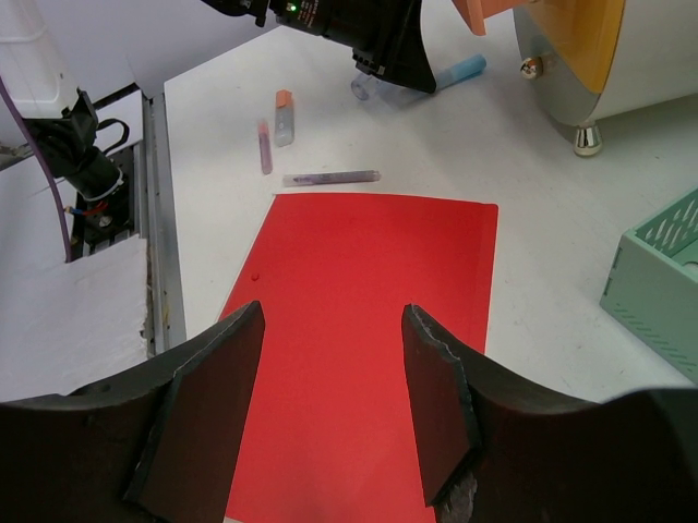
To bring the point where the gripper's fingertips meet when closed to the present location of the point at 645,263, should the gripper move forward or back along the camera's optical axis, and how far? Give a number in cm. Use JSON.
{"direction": "forward", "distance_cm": 10.9}

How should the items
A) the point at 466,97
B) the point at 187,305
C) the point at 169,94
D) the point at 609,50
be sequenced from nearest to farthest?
the point at 609,50 → the point at 187,305 → the point at 466,97 → the point at 169,94

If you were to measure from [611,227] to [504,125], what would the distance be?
174mm

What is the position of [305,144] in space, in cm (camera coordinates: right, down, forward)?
(-5.7, -16.3, 56.2)

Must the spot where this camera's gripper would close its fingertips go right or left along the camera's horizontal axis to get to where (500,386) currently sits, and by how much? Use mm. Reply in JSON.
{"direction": "right", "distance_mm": 34}

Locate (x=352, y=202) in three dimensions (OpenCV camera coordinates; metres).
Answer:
(0.004, -0.070, 0.456)

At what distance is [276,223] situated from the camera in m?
0.46

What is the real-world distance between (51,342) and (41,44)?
1.101ft

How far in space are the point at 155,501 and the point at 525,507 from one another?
6.0cm

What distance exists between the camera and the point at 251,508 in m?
0.30

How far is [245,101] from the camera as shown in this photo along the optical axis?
676mm

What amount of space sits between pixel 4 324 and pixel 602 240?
0.68 metres

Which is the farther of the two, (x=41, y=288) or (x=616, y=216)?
(x=41, y=288)

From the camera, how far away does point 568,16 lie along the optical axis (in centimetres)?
32.8

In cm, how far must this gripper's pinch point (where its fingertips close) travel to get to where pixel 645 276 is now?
22.4

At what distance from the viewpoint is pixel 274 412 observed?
342 millimetres

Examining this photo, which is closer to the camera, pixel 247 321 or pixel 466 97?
pixel 247 321

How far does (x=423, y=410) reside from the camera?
0.11 m

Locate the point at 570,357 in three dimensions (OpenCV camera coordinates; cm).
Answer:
(16.3, 6.6, 31.2)

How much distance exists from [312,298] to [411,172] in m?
0.18

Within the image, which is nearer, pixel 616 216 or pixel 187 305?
pixel 616 216

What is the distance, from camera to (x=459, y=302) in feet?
1.19

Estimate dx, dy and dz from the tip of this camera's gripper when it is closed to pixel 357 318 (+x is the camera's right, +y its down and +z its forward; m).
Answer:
(0.013, 0.028, 0.225)

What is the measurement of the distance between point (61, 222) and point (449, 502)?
0.68 m

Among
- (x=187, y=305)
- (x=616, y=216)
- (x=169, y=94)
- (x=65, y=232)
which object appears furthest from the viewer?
(x=169, y=94)

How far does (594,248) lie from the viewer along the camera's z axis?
357mm

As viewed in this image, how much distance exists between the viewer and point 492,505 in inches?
2.63
